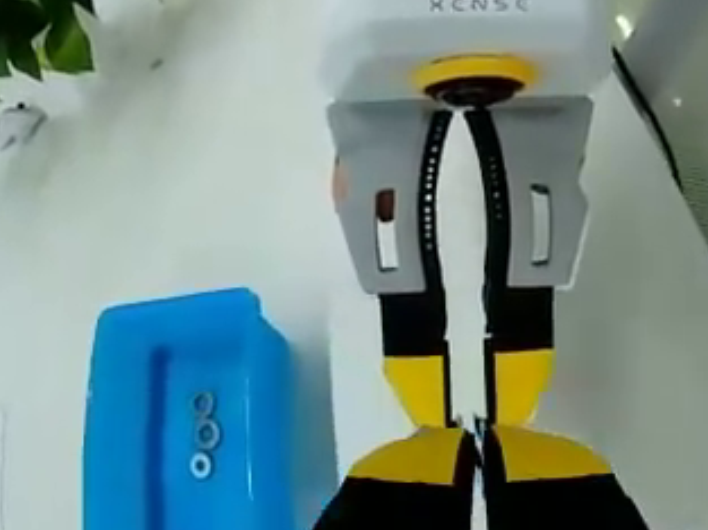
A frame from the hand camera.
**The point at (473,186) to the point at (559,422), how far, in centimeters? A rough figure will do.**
The Euclidean distance from the point at (473,186) to the point at (559,422) measures 16 cm.

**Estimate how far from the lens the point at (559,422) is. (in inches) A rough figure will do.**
The estimated depth of the point at (559,422) from the camera is 9 in.

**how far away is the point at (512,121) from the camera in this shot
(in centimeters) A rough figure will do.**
From the lens, the point at (512,121) is about 13 cm away.

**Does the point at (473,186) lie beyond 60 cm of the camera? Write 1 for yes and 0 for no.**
0

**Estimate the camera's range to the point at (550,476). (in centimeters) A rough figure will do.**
In camera coordinates, the point at (550,476) has a depth of 8 cm.

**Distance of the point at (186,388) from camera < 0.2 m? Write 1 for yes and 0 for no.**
0

